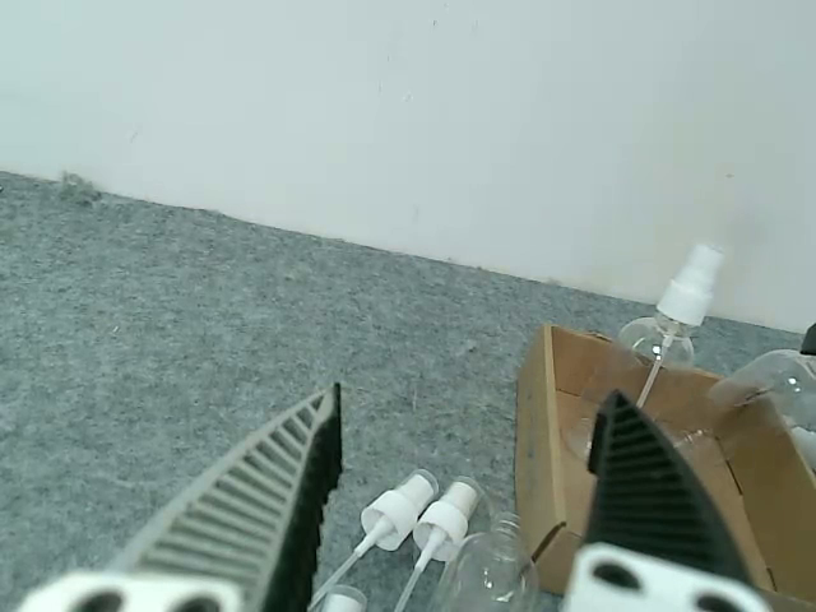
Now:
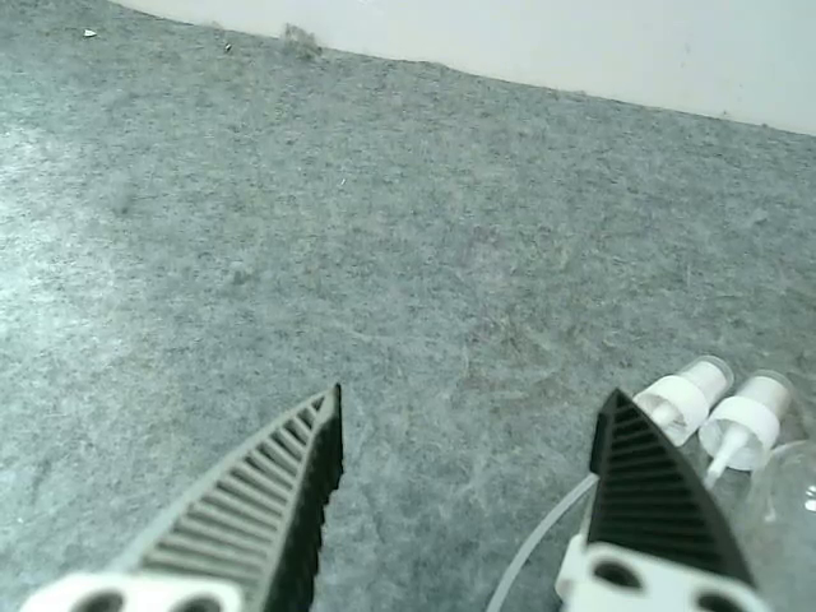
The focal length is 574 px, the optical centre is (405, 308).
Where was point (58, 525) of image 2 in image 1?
out of view
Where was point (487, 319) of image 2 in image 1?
hidden
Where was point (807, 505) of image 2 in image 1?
[485, 582]
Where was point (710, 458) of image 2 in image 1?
[420, 554]
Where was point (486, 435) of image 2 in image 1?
hidden
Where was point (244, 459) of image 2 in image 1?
on the gripper
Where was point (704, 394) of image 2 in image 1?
[413, 504]
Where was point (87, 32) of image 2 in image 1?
out of view
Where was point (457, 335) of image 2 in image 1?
hidden
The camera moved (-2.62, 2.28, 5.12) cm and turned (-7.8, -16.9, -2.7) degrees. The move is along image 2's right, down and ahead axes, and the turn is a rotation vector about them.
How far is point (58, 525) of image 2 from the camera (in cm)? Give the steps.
In image 1: out of view, so can't triangulate
Estimated depth ≈ 17.3 cm
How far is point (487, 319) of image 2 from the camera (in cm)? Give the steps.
In image 1: hidden, so can't triangulate
Estimated depth ≈ 22.7 cm
